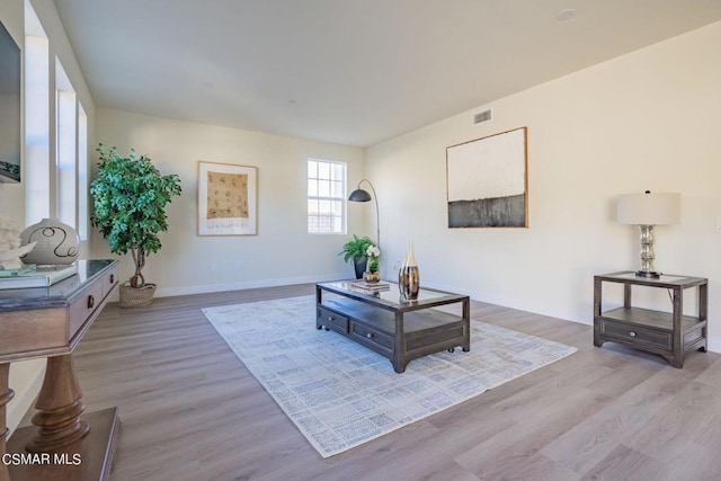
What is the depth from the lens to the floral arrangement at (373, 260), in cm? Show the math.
Opposite edges: (373, 244), (373, 272)
Physical size across the view ~ 27.8 cm
Size in the image = 272 - 244 = 28 px
Focal length ~ 340 px
Depth = focal length * physical size / size in the image = 340 * 27.8 / 28 = 337.6 cm
